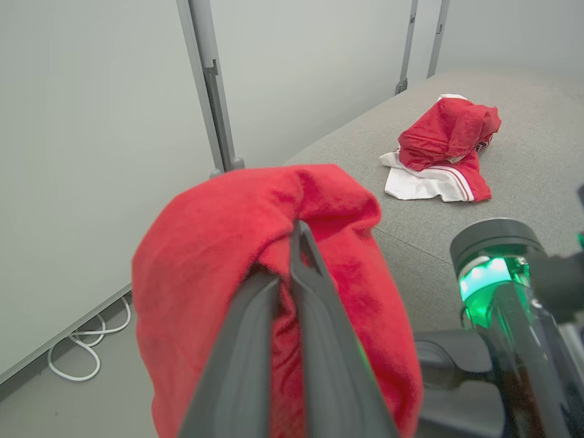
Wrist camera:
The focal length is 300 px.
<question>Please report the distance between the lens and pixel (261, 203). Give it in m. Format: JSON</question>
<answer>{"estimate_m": 0.09}</answer>
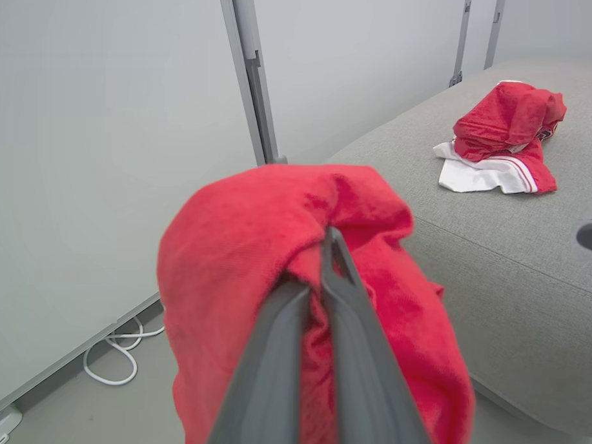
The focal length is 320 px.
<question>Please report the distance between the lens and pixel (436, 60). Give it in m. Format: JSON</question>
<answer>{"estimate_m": 1.20}</answer>
